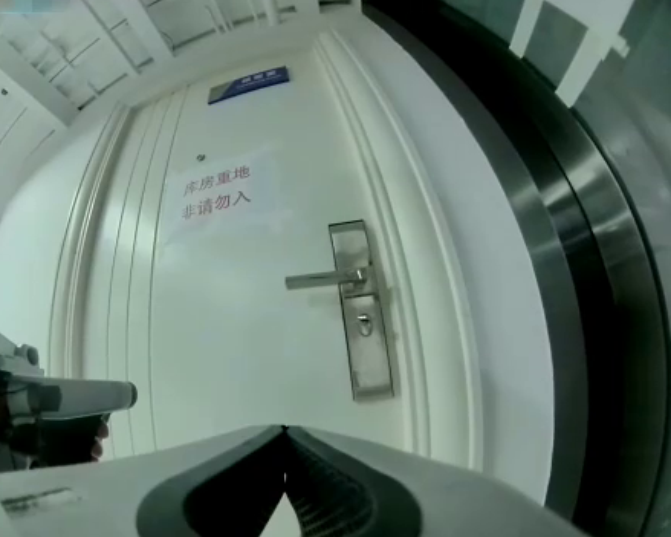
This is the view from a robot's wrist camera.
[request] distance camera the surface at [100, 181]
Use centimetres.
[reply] 52.2
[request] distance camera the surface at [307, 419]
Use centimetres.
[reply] 34.6
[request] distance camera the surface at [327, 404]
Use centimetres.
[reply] 35.6
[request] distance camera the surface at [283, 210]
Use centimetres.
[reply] 48.1
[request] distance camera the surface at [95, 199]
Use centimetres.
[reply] 49.9
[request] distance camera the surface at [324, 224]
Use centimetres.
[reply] 46.8
